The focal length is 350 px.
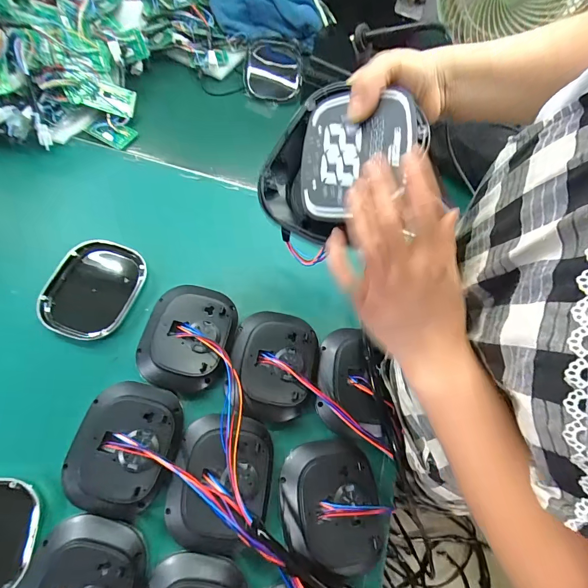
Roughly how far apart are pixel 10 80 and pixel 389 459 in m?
0.792

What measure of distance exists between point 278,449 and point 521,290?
0.354 metres

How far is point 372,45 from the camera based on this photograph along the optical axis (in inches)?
22.31

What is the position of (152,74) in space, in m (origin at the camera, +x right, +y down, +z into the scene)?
(-0.271, -0.418, 0.670)

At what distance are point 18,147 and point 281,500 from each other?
0.675m

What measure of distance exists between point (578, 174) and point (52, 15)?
798 mm

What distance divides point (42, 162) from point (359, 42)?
0.561 metres

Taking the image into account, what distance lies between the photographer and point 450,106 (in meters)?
0.322

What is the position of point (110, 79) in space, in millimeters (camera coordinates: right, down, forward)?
(-326, -381, 623)

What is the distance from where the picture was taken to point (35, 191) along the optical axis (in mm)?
606

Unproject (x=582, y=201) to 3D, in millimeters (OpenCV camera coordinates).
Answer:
(162, -52, 197)

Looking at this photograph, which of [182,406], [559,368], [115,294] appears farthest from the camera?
[115,294]

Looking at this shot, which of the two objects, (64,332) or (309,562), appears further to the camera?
(64,332)

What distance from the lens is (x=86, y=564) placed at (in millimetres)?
359

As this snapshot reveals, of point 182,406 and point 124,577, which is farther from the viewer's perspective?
point 182,406

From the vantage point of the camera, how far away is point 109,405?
0.421m

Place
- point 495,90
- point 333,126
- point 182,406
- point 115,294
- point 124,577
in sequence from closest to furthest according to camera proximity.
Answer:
point 333,126
point 495,90
point 124,577
point 182,406
point 115,294

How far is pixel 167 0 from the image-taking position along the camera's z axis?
69.2 centimetres

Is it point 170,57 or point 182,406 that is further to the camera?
point 170,57

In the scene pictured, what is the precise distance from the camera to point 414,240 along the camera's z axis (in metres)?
0.237

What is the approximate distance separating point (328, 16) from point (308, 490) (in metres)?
0.850

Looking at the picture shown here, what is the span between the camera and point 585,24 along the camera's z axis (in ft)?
1.001

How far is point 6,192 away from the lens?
0.593 meters
